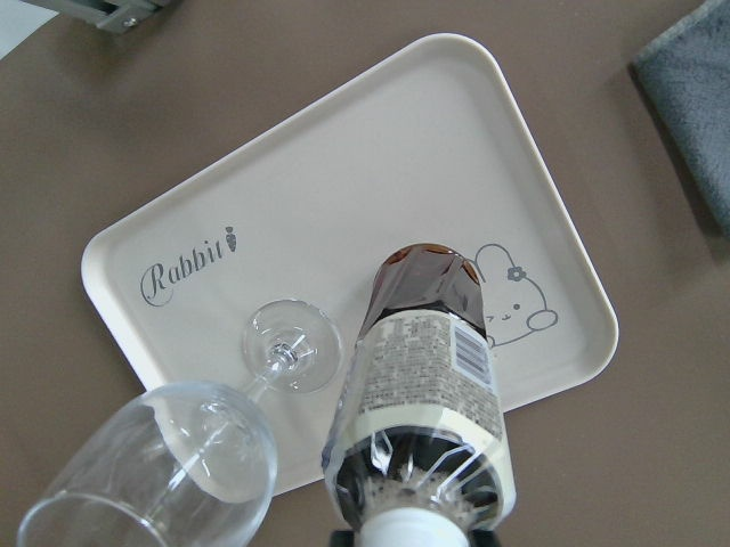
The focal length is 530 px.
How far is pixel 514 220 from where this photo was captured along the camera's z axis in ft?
1.03

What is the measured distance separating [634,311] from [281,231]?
22.3cm

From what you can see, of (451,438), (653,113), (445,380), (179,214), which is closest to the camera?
(451,438)

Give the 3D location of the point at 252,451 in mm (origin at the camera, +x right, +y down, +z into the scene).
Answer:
(-48, 76, 222)

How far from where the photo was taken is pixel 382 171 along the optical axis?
12.63 inches

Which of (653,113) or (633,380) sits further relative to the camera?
(633,380)

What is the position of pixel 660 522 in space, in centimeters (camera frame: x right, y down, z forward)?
(19.3, 16.4, 34.4)

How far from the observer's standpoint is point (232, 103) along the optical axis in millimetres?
330

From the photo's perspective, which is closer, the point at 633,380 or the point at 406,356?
the point at 406,356

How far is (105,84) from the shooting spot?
1.123 feet

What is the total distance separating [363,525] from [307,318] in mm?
213

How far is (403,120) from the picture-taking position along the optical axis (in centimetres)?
31.1

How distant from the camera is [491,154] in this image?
0.31m

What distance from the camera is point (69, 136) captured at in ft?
1.17

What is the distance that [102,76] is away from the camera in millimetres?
342

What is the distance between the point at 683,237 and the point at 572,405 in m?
0.12

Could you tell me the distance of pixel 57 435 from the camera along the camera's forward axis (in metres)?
0.42

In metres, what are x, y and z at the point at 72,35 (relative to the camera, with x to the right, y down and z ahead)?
(-0.190, -0.152, 0.339)

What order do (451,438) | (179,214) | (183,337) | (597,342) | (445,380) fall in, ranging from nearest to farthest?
1. (451,438)
2. (445,380)
3. (597,342)
4. (179,214)
5. (183,337)

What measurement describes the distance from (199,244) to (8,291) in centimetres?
16.5

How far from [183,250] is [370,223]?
131 millimetres

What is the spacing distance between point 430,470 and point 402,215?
0.654ft

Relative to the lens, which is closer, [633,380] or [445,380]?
[445,380]
